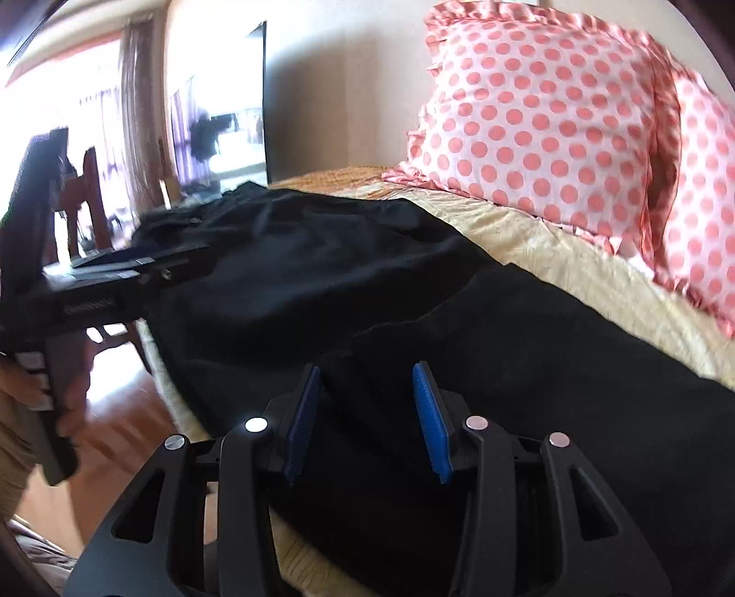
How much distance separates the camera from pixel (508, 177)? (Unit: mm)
369
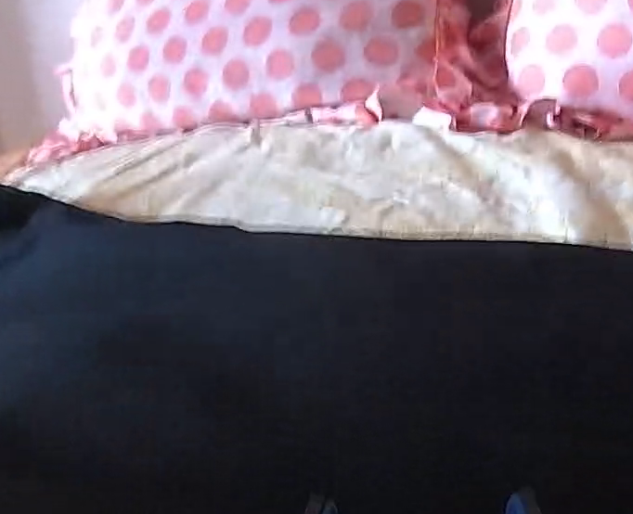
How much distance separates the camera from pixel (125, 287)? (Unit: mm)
238
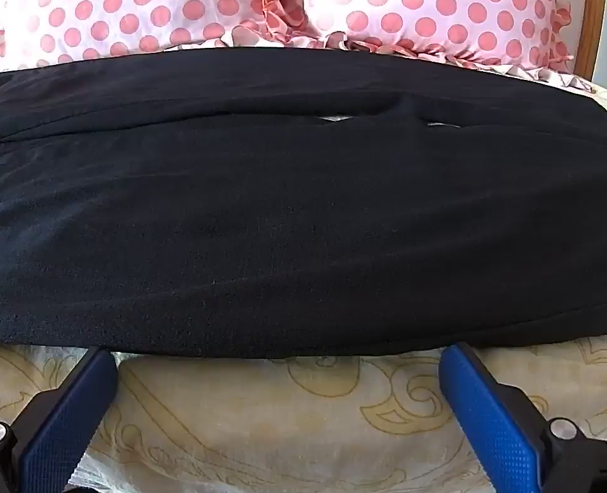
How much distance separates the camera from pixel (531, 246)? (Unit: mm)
145
